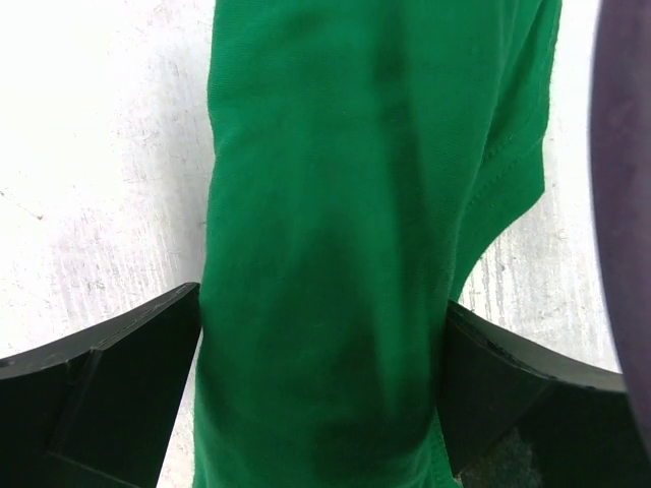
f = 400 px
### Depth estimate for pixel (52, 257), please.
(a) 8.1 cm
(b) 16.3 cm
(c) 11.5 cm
(b)

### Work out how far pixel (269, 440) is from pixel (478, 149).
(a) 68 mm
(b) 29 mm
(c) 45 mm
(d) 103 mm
(d)

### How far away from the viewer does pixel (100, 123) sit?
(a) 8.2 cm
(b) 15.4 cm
(b)

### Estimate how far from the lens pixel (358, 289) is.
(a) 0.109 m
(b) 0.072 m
(a)

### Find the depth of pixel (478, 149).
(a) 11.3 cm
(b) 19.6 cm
(a)

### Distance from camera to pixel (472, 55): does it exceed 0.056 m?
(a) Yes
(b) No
(a)

